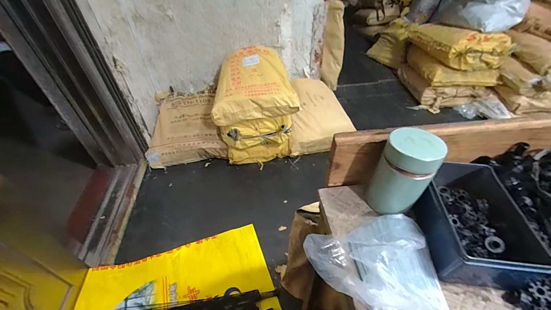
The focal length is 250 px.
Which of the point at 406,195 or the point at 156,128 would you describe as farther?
the point at 156,128

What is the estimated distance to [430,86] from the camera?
190.0 centimetres

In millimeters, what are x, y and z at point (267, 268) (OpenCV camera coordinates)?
(-33, 488, 1069)

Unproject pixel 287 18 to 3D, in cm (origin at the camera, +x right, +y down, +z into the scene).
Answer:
(8.3, -90.7, 165.5)

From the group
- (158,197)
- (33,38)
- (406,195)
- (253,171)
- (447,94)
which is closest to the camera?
(406,195)

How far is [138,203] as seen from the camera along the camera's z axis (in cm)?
130.3

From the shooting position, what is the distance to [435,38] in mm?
1887

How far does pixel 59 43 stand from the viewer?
3.277ft

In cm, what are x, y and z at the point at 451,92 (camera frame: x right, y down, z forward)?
(135.6, -48.2, 192.0)

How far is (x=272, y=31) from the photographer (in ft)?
5.575

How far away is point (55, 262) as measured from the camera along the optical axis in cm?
90.8

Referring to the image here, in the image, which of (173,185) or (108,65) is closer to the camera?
(108,65)

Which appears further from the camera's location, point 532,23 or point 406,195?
point 532,23

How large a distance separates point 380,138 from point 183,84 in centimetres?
167.1

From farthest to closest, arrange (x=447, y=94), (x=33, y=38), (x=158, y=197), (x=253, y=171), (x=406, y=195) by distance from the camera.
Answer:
(x=447, y=94) → (x=253, y=171) → (x=158, y=197) → (x=33, y=38) → (x=406, y=195)

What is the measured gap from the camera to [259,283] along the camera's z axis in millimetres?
1038

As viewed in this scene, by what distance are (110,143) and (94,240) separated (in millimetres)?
528

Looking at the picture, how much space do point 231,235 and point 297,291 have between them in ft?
1.563

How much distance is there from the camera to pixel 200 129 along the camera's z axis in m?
1.552

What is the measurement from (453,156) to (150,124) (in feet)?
5.204

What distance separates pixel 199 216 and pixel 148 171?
407 millimetres

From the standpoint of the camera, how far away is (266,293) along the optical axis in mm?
1012

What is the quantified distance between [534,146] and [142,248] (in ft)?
4.576
